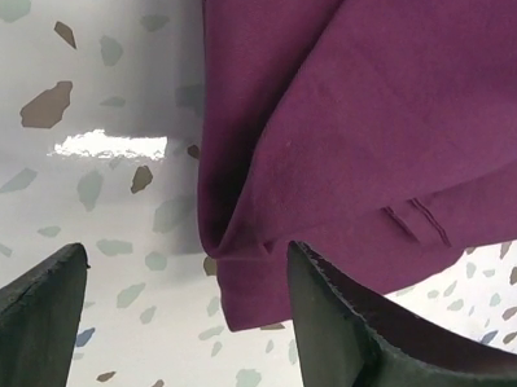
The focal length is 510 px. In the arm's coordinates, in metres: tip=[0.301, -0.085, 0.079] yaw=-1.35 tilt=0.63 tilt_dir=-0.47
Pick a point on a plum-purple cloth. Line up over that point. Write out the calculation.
Plum-purple cloth: pixel (412, 7)
Going straight down, the gripper lands at: (123, 170)
Error right in the picture ≈ 0.100 m
Error up in the picture ≈ 0.065 m
Picture right, in the arm's axes = (cos(yaw), sin(yaw)) = (cos(-1.35), sin(-1.35)) = (0.219, -0.976)
Picture up, in the arm's axes = (-sin(yaw), cos(yaw)) = (0.976, 0.219)
Move = error right · picture right + error up · picture up = 0.100 · (0.219, -0.976) + 0.065 · (0.976, 0.219) = (0.085, -0.083) m
New position = tip + move = (0.301, -0.085) + (0.085, -0.083) = (0.386, -0.168) m
Distance to move = √(0.085² + (-0.083)²) = 0.119 m
Lined up to begin with (within 0.02 m)? 0.119 ≥ 0.02, so no
